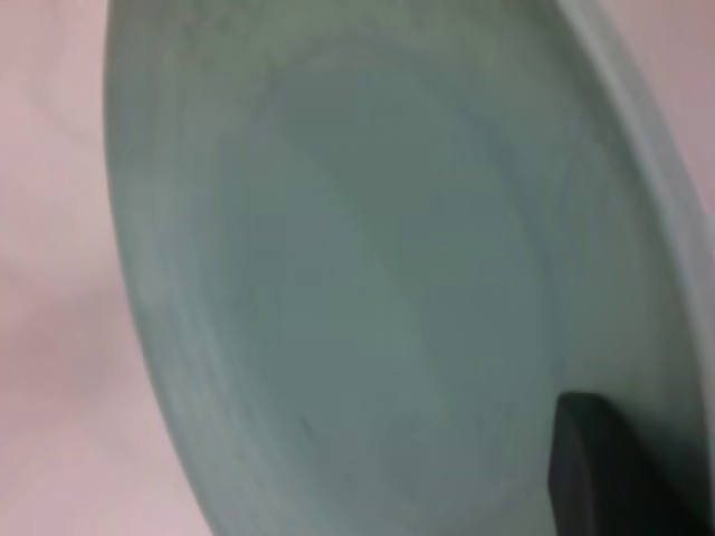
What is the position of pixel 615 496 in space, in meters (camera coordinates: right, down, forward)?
(0.035, 0.029, 0.090)

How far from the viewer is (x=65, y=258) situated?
0.425m

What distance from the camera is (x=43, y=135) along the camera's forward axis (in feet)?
1.511

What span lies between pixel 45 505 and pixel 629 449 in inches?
13.62

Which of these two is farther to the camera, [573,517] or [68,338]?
[68,338]

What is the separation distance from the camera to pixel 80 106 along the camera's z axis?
1.558 feet

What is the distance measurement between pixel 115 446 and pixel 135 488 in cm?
2.6

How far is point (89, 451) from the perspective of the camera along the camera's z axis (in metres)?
0.380

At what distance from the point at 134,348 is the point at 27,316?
6.5 cm

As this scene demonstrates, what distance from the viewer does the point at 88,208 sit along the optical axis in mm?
442

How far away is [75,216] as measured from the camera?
0.438m

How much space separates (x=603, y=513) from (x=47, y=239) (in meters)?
0.411

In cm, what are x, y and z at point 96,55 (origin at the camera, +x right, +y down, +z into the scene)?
(-18.4, -15.8, 49.6)

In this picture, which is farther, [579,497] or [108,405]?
[108,405]

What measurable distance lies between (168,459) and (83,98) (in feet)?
0.852

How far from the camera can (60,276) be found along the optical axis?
1.376 feet

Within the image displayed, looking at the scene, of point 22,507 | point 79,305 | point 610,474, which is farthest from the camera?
point 79,305

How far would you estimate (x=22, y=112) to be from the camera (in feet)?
1.531

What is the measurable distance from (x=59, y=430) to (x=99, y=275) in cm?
9.6

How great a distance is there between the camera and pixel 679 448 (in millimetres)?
114

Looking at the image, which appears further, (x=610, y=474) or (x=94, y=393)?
(x=94, y=393)

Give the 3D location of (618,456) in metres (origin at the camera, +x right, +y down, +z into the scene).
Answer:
(0.039, 0.027, 0.100)

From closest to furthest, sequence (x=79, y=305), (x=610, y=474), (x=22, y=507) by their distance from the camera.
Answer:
(x=610, y=474), (x=22, y=507), (x=79, y=305)
